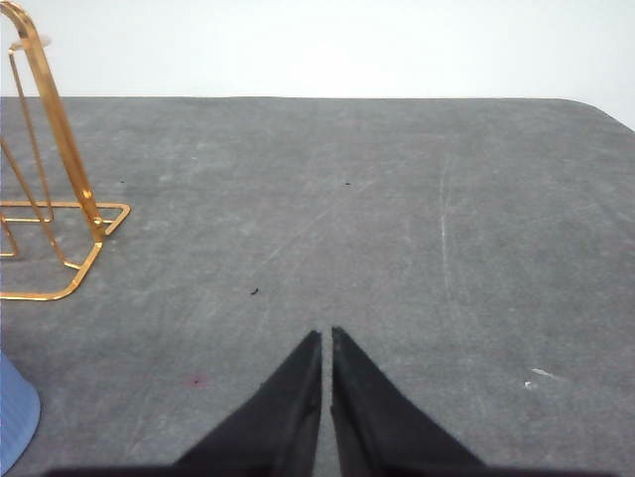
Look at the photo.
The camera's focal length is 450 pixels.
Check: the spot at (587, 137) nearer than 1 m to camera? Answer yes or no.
yes
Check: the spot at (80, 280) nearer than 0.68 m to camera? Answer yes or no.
yes
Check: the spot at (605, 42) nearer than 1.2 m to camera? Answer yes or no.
yes
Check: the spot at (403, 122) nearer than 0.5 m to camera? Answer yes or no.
no
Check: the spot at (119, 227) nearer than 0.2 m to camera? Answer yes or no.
no
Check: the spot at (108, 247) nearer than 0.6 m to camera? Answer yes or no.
yes
